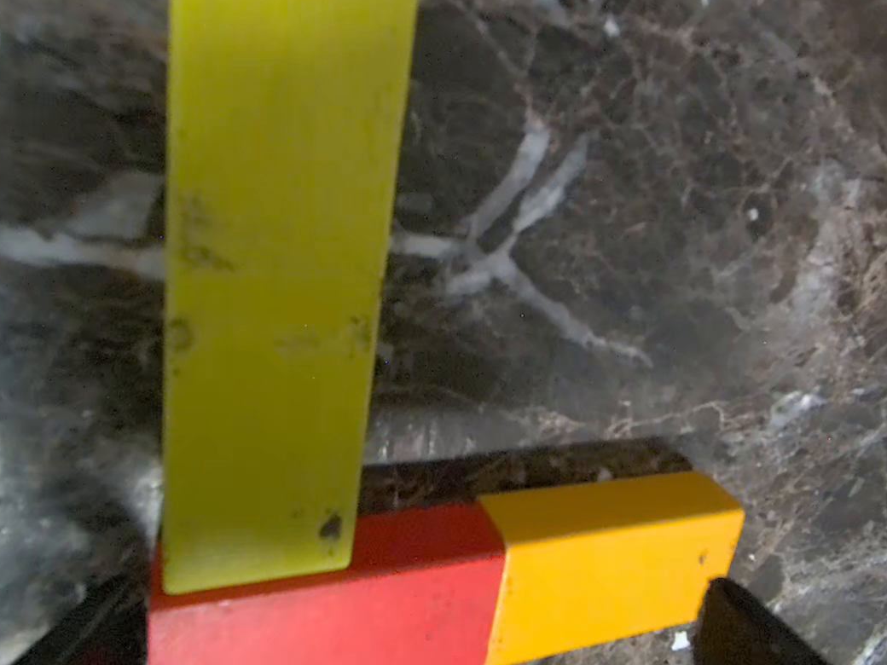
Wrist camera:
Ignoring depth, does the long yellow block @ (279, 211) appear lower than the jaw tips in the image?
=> No.
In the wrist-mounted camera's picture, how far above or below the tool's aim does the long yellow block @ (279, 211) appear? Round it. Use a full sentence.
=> For the arm to point straight at the long yellow block @ (279, 211), its up/down shift in the gripper's own frame is 6 centimeters up.
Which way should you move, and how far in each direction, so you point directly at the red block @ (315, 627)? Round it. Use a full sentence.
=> To face the red block @ (315, 627) head-on, the hand should translate 2 centimeters left and 1 centimeter down.
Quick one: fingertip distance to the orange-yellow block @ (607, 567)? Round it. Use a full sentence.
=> The distance separating the orange-yellow block @ (607, 567) from the fingertips is 5 centimeters.
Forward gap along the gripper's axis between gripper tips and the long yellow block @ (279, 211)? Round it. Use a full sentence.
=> The remaining forward travel before the fingers are even with the long yellow block @ (279, 211) is 1 centimeter.
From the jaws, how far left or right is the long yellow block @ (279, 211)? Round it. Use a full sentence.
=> The side-to-side move that centers the gripper on the long yellow block @ (279, 211) is 2 centimeters left.
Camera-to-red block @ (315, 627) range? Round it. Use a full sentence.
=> Looking through the camera, the red block @ (315, 627) is about 10 centimeters away.
